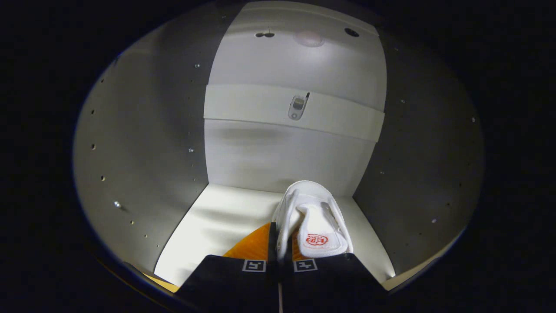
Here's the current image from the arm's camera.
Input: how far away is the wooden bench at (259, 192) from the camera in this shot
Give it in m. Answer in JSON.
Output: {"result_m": null}
Input: From where the camera stands, is the small metal fitting at (297, 107) or the spot at pixel (364, 168) closer? Answer in JSON.
Output: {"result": "small metal fitting at (297, 107)"}
Input: the depth at the spot at pixel (359, 158)? Give it in m. Answer in JSON.
Output: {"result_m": 0.260}
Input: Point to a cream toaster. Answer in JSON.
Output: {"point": null}
